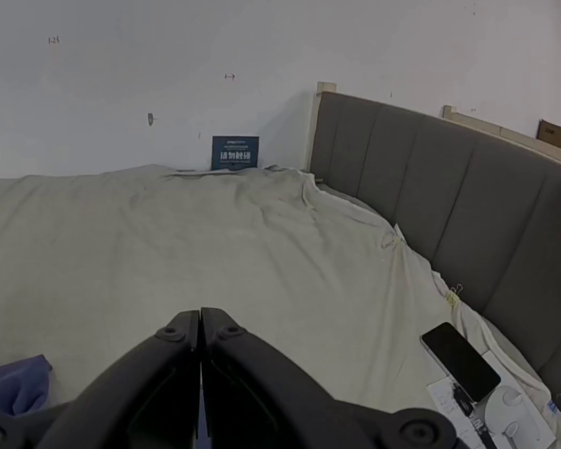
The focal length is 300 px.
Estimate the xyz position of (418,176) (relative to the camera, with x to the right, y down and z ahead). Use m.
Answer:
(0.309, -0.094, 0.634)

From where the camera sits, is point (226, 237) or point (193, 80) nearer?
point (226, 237)

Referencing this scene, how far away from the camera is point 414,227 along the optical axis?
25.55 inches

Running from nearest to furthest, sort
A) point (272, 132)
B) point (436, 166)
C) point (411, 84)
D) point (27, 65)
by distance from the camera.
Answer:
1. point (436, 166)
2. point (27, 65)
3. point (272, 132)
4. point (411, 84)

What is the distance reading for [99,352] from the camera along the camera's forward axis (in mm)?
333

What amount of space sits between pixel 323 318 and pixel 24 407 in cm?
42.4

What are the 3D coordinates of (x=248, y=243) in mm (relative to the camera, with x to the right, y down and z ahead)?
(-65, 40, 628)

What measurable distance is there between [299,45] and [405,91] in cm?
58.0

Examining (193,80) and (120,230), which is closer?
(120,230)

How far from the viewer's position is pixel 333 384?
1.215 feet

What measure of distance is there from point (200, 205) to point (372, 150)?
474mm

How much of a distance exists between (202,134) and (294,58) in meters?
0.44

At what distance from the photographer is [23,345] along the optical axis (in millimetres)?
292

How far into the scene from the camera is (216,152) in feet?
3.47

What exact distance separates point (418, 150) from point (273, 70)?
2.054 feet

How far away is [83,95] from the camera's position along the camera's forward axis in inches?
30.55

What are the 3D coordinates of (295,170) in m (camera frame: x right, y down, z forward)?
(0.055, -0.189, 1.077)

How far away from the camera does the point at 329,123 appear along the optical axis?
0.96 m

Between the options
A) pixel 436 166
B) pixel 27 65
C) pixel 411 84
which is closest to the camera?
pixel 436 166

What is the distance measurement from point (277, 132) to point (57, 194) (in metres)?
0.80

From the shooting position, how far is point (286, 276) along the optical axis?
54.9 centimetres

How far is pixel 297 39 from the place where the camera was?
0.97 meters
